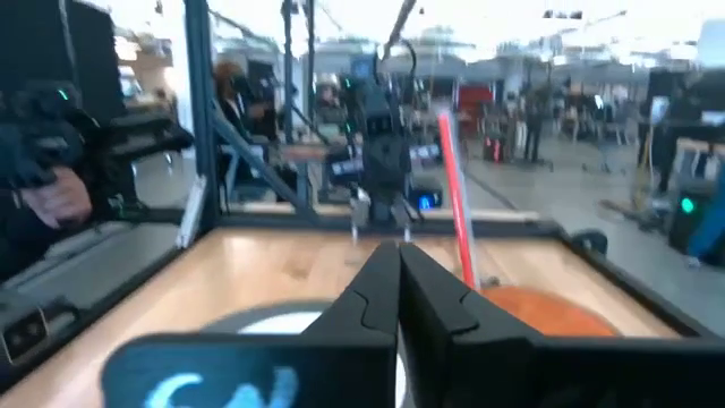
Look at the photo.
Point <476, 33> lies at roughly 381.8 centimeters from the camera.
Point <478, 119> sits 405.1 centimeters from the camera.
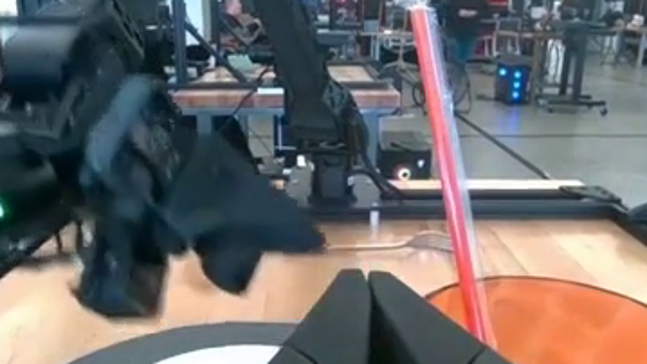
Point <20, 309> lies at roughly 47.8 centimeters from the camera.
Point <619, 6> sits 416.0 centimeters from the camera.
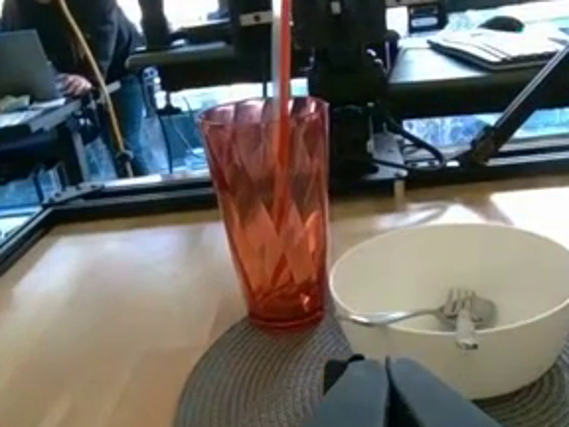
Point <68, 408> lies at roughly 42.2 centimeters from the camera.
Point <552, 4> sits 289.2 centimeters from the camera.
